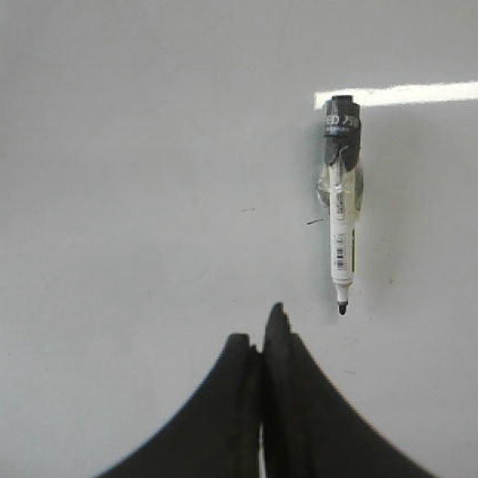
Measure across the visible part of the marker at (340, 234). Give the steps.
True span ≈ 13.7 cm
Opposite edges: (340, 95), (340, 313)
Span in pixels = 313 − 95 = 218 px
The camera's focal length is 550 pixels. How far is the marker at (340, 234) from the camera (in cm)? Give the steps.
Depth = focal length × true span / span in pixels = 550 × 13.7 / 218 = 34.6 cm
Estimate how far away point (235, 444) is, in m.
0.076
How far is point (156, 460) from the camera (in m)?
0.070
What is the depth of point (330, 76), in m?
0.342
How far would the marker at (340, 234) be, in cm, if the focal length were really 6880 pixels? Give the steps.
Depth = focal length × true span / span in pixels = 6880 × 13.7 / 218 = 432.4 cm
